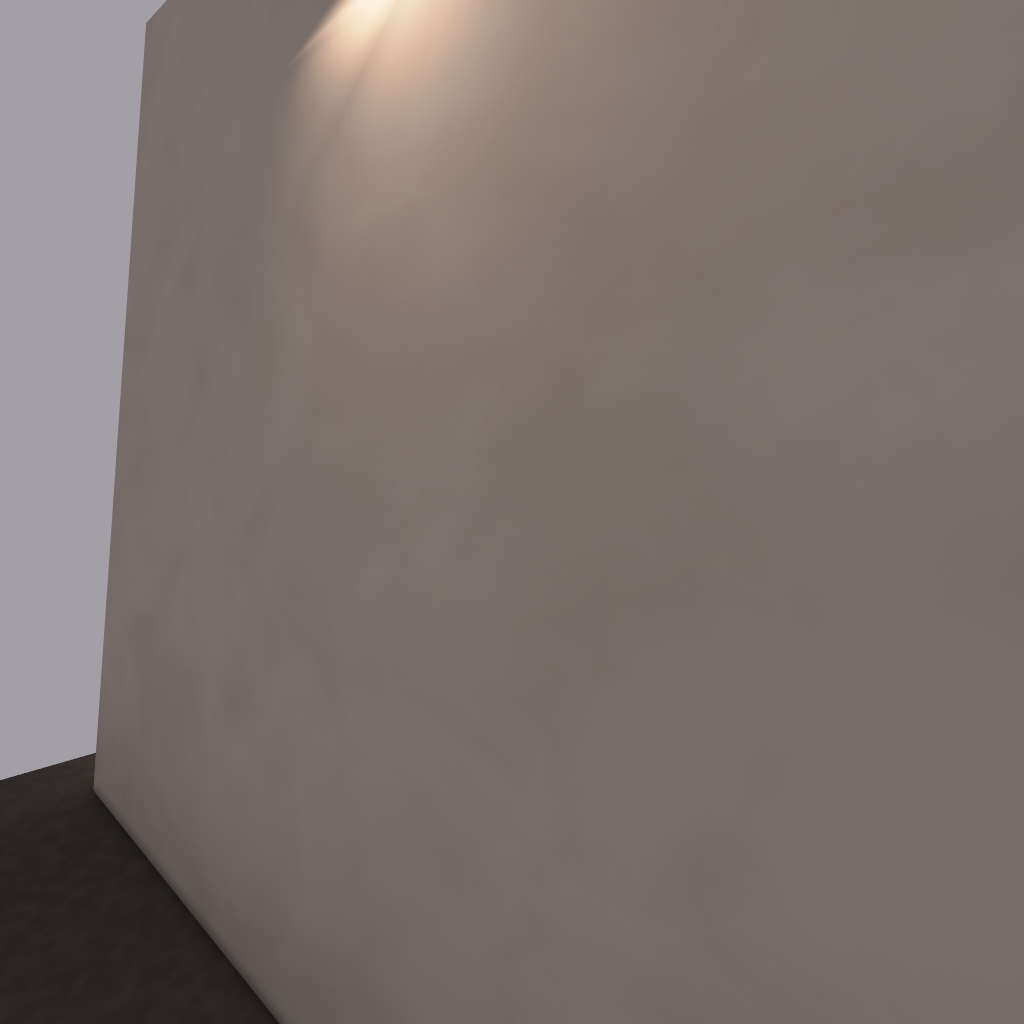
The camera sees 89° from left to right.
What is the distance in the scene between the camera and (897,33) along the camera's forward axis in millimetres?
487

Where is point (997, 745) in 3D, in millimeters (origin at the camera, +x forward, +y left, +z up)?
(435, -408, -196)

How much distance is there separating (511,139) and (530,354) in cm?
32.2

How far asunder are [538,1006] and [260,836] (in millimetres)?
697

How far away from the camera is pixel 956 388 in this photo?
1.496 feet

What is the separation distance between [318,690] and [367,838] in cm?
27.0

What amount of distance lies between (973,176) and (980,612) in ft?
1.245

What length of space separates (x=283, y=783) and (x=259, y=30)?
1.650 meters

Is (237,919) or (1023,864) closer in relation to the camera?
(1023,864)

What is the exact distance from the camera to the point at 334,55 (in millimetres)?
1006

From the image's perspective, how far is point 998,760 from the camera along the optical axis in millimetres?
435

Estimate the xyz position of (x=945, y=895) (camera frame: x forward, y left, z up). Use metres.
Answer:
(0.452, -0.379, -0.335)

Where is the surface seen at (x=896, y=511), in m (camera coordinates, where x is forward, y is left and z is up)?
(0.479, -0.355, 0.000)

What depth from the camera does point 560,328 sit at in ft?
2.276

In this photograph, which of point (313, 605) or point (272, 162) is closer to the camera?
point (313, 605)

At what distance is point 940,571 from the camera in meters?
0.459

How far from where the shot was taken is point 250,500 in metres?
1.150

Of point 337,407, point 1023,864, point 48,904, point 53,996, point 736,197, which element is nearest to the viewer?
point 1023,864

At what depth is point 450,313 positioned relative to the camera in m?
0.811

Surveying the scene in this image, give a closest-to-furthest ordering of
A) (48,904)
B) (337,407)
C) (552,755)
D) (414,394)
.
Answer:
(552,755), (414,394), (337,407), (48,904)

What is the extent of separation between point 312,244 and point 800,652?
3.583ft

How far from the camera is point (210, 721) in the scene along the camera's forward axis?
4.044 ft

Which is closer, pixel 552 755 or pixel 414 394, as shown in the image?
pixel 552 755
